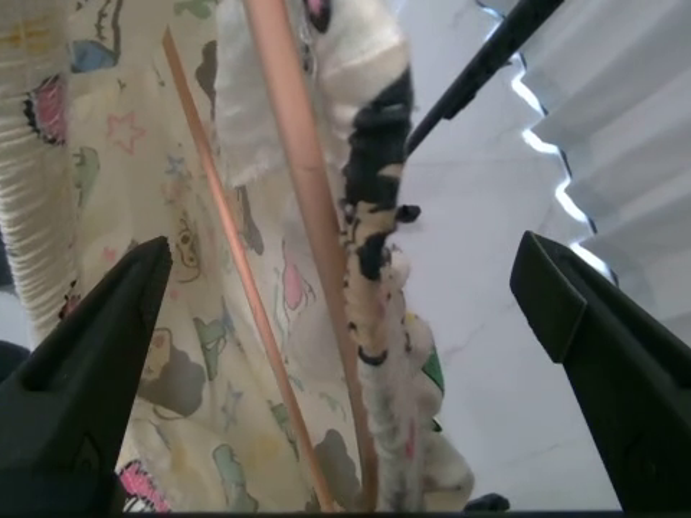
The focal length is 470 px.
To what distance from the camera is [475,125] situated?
1399 mm

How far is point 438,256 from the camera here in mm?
1255

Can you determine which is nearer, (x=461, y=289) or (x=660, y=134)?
(x=660, y=134)

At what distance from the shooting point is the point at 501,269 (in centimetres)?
128.0

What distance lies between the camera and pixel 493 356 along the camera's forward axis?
3.937 feet

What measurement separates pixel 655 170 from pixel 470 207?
44.2 centimetres

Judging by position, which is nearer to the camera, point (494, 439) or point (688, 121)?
point (688, 121)

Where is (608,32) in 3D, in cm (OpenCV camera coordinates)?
(55.0, -47.6, 101.1)

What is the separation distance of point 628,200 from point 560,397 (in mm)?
506

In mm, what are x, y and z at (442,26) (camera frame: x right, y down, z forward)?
(305, -731, 1485)

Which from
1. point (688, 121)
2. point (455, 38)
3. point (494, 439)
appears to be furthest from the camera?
point (455, 38)

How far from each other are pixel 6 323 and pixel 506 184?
51.46 inches

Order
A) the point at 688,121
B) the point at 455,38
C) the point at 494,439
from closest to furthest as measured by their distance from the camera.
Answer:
1. the point at 688,121
2. the point at 494,439
3. the point at 455,38

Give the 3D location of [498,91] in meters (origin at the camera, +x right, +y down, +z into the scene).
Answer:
(0.418, -0.459, 1.305)

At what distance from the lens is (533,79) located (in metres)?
1.181

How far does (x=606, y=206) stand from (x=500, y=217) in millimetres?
291

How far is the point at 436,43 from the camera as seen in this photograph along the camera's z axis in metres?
1.466

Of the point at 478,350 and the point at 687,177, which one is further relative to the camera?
the point at 478,350

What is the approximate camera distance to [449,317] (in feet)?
3.958

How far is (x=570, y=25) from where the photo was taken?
1.070 m

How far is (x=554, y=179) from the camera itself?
1.241 meters

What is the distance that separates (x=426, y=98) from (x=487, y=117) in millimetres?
181

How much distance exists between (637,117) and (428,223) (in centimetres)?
51.0
